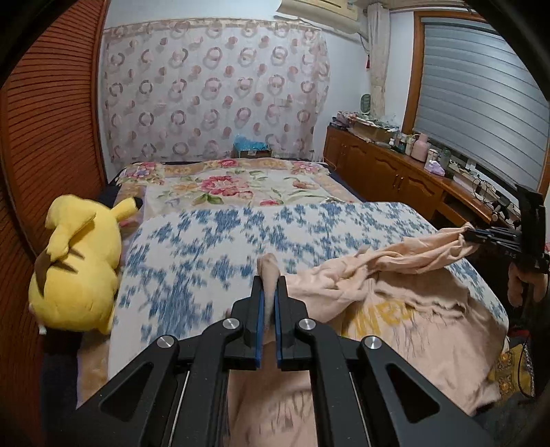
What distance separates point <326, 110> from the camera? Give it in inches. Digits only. 77
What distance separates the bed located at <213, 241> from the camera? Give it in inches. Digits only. 13
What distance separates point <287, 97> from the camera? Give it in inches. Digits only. 70
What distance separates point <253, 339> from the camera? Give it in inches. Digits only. 3
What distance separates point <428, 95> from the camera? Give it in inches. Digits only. 47
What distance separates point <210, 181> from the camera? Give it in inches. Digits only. 44
